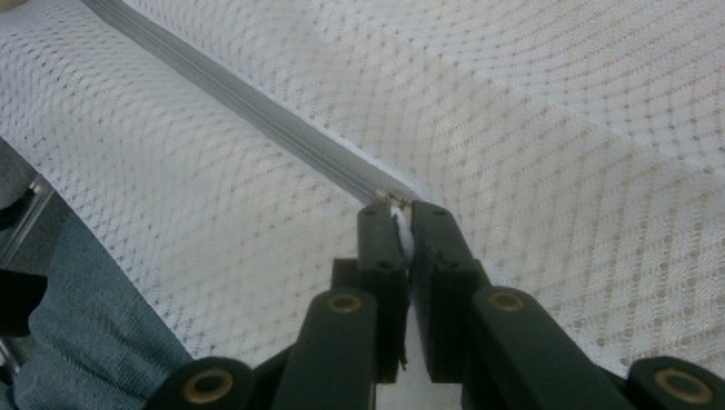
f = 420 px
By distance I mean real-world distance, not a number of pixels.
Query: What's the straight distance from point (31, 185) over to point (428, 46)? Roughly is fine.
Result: Approximately 54 inches.
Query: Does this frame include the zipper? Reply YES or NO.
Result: YES.
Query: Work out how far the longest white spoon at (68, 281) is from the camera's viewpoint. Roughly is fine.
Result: No longest white spoon in this image.
